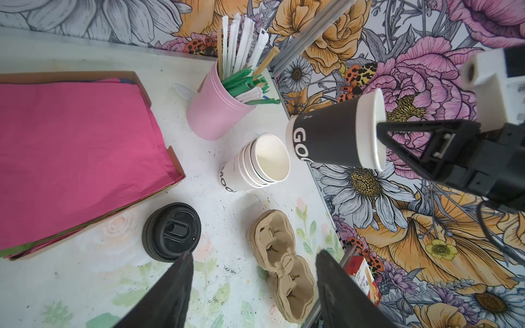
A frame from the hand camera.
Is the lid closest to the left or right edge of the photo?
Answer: left
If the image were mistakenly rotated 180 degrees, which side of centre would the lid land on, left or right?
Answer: right
